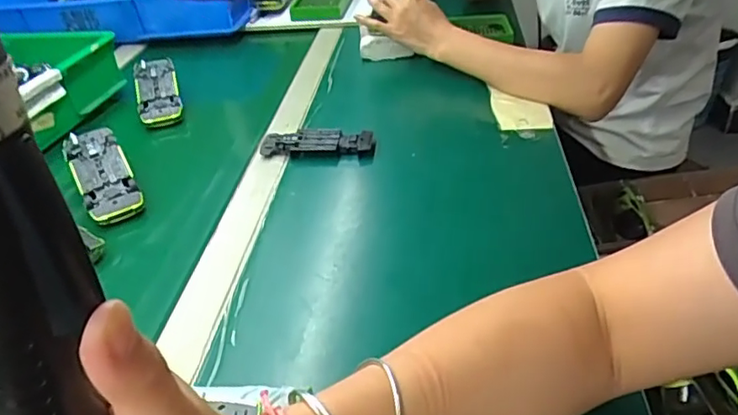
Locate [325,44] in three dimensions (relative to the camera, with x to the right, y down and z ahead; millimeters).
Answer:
(-76, -288, 1030)

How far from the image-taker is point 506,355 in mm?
287

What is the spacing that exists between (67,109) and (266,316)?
484mm

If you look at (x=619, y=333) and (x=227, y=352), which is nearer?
(x=619, y=333)

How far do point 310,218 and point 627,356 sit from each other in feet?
1.068

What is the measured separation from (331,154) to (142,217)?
20.8 cm

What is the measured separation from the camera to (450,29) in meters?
0.769

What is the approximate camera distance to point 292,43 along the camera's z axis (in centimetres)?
105.8

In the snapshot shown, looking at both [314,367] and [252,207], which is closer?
[314,367]

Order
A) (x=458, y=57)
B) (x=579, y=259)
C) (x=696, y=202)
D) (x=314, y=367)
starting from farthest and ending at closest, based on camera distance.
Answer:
(x=696, y=202) > (x=458, y=57) > (x=579, y=259) > (x=314, y=367)

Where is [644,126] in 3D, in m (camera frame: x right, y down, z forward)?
(0.414, -0.122, 0.880)

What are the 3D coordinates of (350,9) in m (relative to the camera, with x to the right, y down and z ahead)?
(-0.037, -0.406, 1.201)

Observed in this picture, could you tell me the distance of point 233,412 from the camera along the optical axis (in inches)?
13.13

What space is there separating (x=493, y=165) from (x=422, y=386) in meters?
0.380

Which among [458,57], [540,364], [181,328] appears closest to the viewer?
[540,364]

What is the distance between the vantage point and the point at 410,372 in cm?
27.4

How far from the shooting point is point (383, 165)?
637 mm

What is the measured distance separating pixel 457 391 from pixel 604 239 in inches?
23.50

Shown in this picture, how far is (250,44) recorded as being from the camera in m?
1.046

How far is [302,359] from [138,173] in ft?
1.607

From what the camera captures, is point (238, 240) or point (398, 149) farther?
point (398, 149)

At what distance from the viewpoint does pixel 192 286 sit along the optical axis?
1.927 feet

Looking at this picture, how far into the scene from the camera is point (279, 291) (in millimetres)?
477
